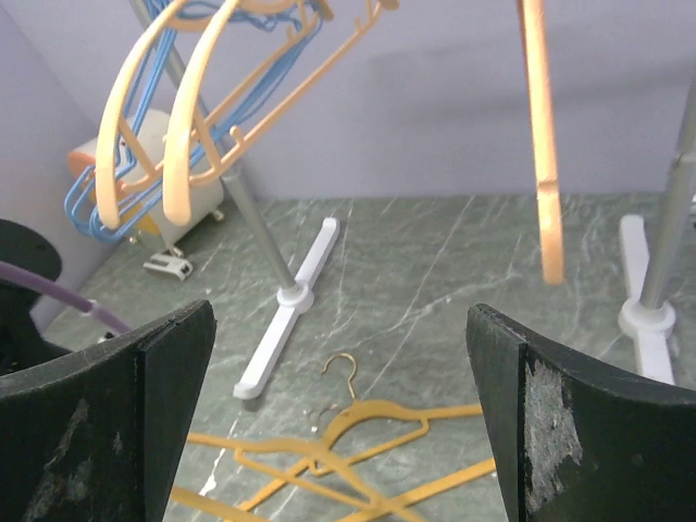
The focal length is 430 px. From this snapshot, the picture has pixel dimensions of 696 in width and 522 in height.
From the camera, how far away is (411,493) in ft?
1.540

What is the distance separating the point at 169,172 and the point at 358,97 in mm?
512

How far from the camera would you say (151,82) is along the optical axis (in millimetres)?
400

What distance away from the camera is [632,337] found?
0.532 meters

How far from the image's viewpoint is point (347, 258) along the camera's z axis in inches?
30.20

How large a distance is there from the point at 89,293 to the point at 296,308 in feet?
1.676

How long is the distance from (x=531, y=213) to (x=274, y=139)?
0.505 metres

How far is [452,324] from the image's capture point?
2.024 feet

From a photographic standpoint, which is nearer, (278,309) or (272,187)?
(278,309)

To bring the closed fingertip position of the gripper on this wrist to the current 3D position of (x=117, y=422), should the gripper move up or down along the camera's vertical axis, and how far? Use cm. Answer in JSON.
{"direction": "down", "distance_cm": 1.8}

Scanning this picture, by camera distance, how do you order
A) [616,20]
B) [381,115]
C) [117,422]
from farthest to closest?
[381,115] → [616,20] → [117,422]

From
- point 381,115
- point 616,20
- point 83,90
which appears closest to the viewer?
point 616,20

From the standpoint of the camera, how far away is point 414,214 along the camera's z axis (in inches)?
31.81

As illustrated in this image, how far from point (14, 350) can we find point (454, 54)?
0.647 m

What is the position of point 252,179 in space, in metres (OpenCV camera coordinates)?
(-0.229, -0.173, 0.948)

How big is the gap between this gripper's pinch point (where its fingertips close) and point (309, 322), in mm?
545

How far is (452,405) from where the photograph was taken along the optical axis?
1.749 ft

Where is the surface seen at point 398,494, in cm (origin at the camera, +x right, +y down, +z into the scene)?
(4.7, 26.4, 47.5)

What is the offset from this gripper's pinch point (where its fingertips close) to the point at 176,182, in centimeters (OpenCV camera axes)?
(-12.3, -7.0, 14.9)

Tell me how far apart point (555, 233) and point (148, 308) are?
0.763m

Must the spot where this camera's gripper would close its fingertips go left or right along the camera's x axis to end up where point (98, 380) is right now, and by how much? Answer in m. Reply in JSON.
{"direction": "left", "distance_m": 0.048}

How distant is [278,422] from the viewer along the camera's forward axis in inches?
22.54

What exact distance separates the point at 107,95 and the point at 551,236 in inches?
37.50

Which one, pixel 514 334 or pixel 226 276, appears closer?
pixel 514 334

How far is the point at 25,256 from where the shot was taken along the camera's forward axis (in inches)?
10.31

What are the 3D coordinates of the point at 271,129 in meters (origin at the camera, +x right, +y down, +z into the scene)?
(-0.167, -0.251, 0.839)

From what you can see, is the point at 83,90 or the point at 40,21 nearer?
the point at 40,21
